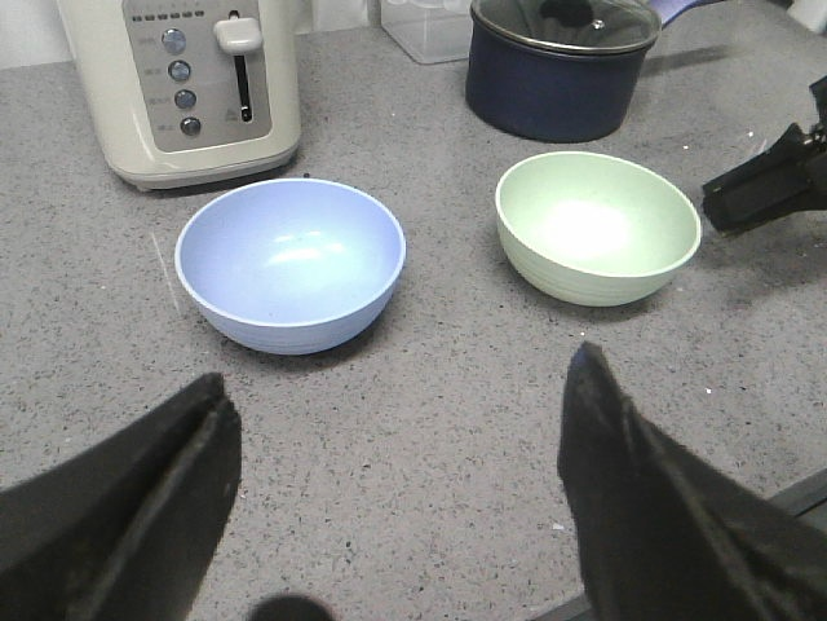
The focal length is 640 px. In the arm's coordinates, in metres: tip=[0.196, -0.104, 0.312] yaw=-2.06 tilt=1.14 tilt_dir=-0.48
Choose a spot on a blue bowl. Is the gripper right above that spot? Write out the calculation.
Blue bowl: at (288, 264)
Spot straight below the gripper: below the picture
Offset right in the picture ≈ -0.079 m
Offset up in the picture ≈ 0.253 m
Picture right, in the arm's axes = (cos(yaw), sin(yaw)) = (cos(-2.06), sin(-2.06)) = (-0.470, -0.883)
Picture up, in the arm's axes = (-sin(yaw), cos(yaw)) = (0.883, -0.470)
Move = offset right * picture right + offset up * picture up = -0.079 * (-0.470, -0.883) + 0.253 * (0.883, -0.470) = (0.261, -0.049) m
Goal = tip + move = (0.196, -0.104) + (0.261, -0.049) = (0.457, -0.153) m
Distance to move = sqrt(0.261^2 + (-0.049)^2) = 0.266 m
Lined up (within 0.02 m)? 0.266 >= 0.02, so no
